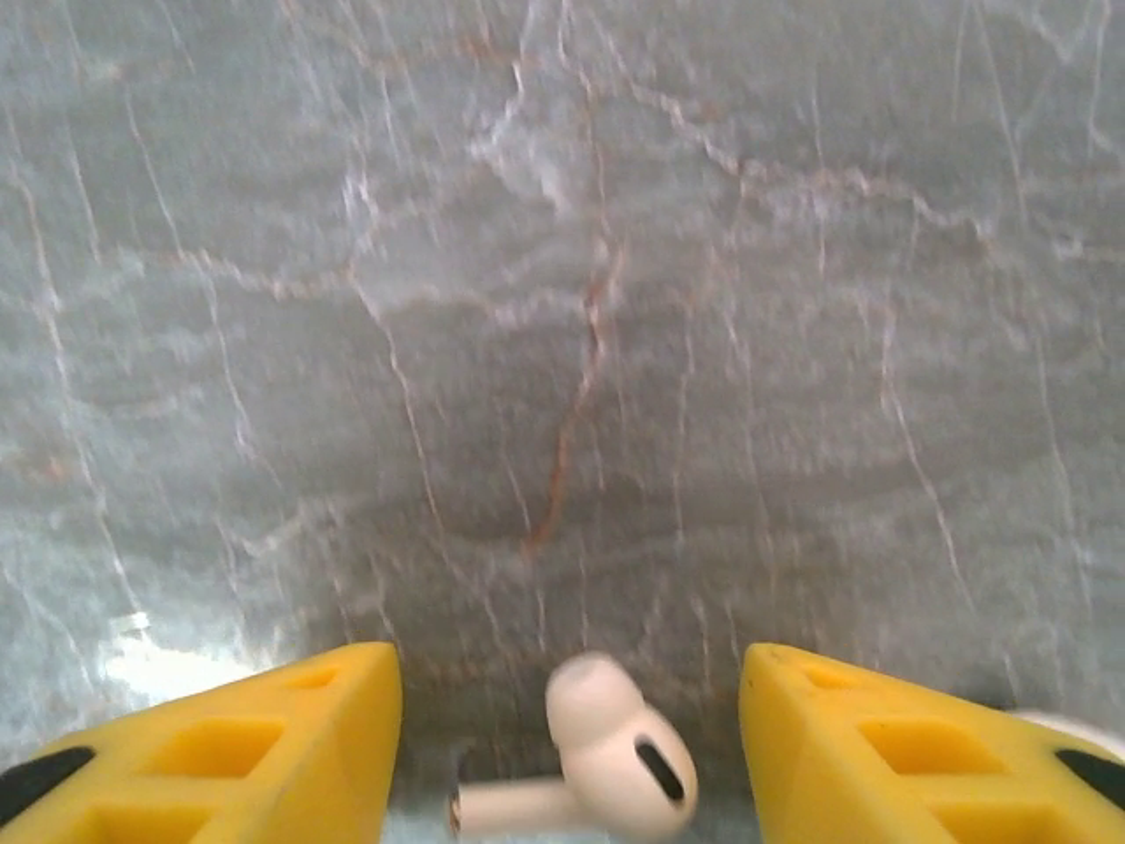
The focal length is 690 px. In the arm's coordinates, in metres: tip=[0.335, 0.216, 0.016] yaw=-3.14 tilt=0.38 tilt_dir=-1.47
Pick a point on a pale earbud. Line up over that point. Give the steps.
Pale earbud: pixel (607, 765)
Going straight down, the gripper lands at: (572, 674)
Gap right in the image ≈ 0.005 m
Gap up in the image ≈ -0.007 m
Image right, in the arm's axes = (cos(yaw), sin(yaw)) = (cos(-3.14), sin(-3.14)) = (-1.000, -0.002)
Image up, in the arm's axes = (-sin(yaw), cos(yaw)) = (0.002, -1.000)
Move = gap right × image right + gap up × image up = 0.005 × (-1.000, -0.002) + (-0.007) × (0.002, -1.000) = (-0.005, 0.007) m
Target = tip + move = (0.335, 0.216) + (-0.005, 0.007) = (0.330, 0.223) m
Length of the move = √((-0.005)² + 0.007²) = 0.009 m
Lined up to begin with (within 0.02 m)? 0.009 < 0.02, so yes
